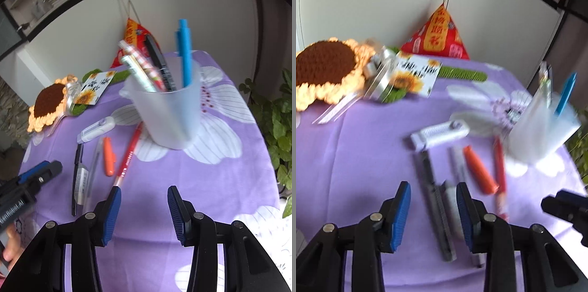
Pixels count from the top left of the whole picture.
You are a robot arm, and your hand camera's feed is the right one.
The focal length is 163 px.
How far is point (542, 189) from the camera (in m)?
0.194
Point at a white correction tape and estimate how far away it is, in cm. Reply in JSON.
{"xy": [441, 133], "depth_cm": 20.2}
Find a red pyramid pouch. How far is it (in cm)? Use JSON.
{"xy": [438, 36], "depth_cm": 37.7}
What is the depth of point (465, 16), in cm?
43.4
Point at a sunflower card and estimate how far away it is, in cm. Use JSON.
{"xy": [414, 77], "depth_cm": 24.6}
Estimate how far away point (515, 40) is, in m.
0.525
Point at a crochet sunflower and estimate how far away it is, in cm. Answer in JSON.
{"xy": [321, 70], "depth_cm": 17.7}
